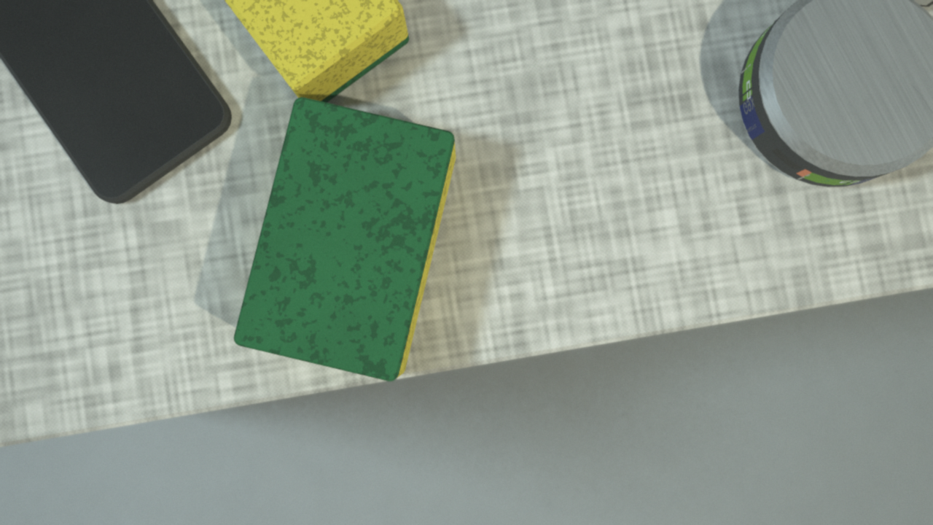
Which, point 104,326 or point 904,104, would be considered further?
point 104,326

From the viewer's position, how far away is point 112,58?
1.188 ft

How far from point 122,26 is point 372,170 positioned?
5.67 inches

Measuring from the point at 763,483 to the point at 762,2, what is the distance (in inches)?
41.57

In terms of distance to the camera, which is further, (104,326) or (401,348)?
(104,326)

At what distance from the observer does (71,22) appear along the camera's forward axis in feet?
1.193

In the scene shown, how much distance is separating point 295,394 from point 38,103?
0.580 feet

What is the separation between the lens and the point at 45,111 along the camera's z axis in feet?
1.182

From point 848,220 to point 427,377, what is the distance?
0.958 m

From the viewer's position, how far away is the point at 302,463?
125.8 cm

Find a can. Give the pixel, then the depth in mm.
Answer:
(841,90), 333 mm

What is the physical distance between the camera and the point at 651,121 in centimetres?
36.8

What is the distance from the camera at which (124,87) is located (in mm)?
361

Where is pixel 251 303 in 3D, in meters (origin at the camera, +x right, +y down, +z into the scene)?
(-0.087, 0.017, 0.322)

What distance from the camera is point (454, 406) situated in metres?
1.265

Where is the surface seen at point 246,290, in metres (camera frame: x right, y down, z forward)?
(-0.090, 0.011, 0.322)

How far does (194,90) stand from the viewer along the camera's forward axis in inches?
14.21
